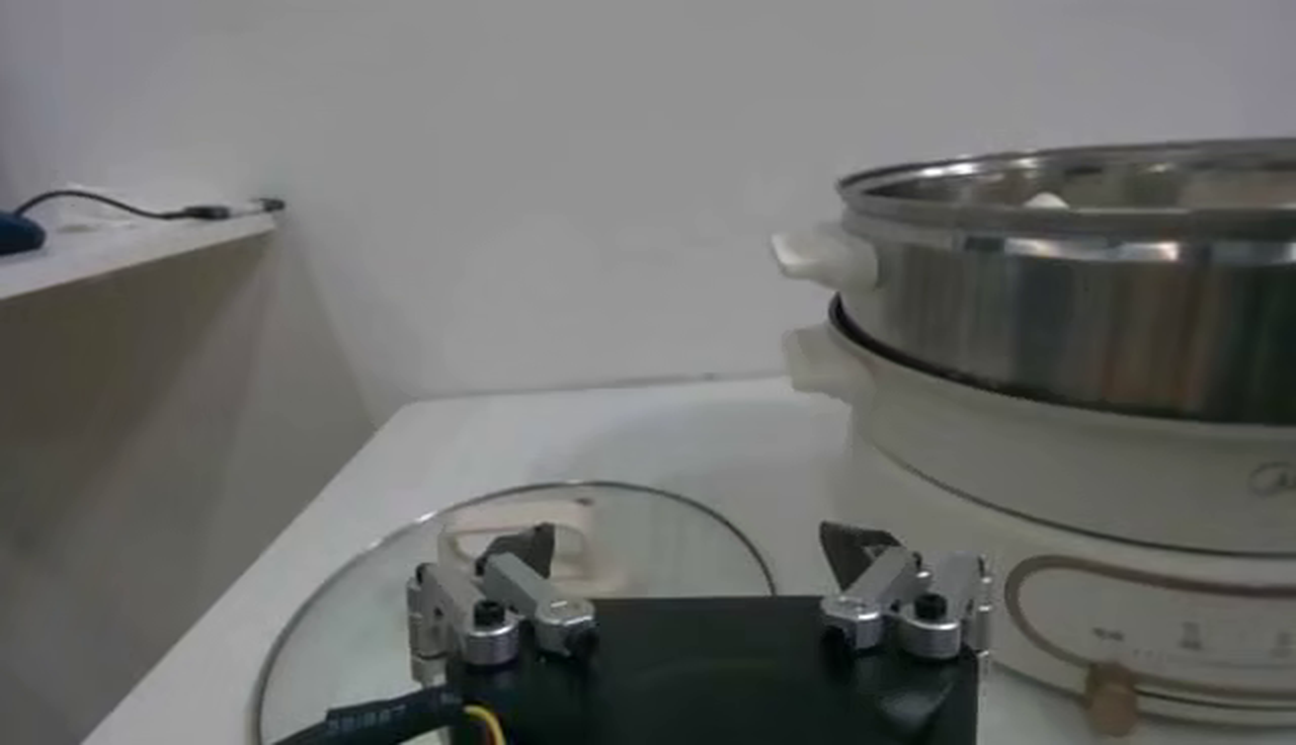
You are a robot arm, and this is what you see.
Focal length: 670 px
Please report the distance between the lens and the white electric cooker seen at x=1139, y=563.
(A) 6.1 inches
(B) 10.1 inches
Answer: B
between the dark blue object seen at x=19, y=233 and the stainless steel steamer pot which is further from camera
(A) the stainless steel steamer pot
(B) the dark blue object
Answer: B
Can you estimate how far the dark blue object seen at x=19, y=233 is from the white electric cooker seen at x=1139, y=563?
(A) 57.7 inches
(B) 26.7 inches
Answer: B
